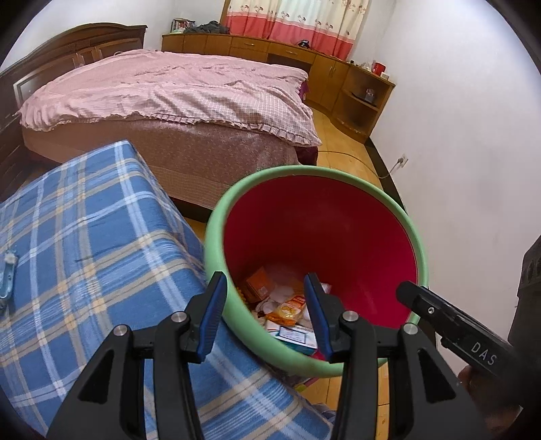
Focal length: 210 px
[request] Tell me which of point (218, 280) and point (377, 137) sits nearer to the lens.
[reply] point (218, 280)
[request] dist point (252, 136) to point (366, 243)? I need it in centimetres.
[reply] 45 centimeters
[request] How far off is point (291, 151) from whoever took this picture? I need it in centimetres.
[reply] 62 centimeters
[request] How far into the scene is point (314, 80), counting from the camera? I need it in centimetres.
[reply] 216 centimeters
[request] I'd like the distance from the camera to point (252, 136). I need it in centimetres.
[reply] 57 centimeters
